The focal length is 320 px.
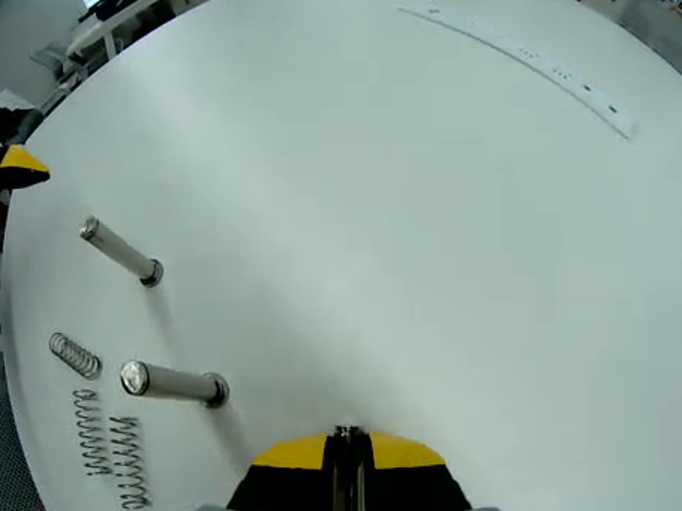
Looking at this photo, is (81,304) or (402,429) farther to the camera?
(81,304)

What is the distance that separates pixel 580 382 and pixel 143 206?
0.290 m

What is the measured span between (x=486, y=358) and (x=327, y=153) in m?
0.147

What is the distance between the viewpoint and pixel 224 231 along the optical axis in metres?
0.173

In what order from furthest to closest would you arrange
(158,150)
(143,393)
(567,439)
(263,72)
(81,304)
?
(263,72) → (158,150) → (81,304) → (567,439) → (143,393)

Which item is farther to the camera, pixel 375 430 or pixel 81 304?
pixel 81 304

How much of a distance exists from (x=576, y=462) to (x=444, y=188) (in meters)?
0.163

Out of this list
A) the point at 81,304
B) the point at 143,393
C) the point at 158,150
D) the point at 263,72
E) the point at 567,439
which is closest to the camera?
the point at 143,393

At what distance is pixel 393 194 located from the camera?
0.557 ft

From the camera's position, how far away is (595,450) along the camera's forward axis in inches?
3.69

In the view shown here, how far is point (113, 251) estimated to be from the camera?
0.129m

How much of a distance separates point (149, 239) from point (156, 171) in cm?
6.4

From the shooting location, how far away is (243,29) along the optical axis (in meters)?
0.325

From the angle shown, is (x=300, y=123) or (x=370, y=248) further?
(x=300, y=123)

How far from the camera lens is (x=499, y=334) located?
0.129 m

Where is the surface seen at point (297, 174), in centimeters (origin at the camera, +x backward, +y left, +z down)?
(-18.5, 2.6, -4.9)

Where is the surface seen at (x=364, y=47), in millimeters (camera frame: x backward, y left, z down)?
(-255, -21, -201)

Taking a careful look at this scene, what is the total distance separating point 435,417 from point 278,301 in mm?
90

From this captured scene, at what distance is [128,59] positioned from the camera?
1.277 ft

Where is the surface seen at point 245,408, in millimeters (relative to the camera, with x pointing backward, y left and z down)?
(-128, 45, 69)

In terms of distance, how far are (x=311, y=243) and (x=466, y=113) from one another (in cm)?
14.7

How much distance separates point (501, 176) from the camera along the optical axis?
6.66 inches

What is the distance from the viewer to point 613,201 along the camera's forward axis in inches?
6.06
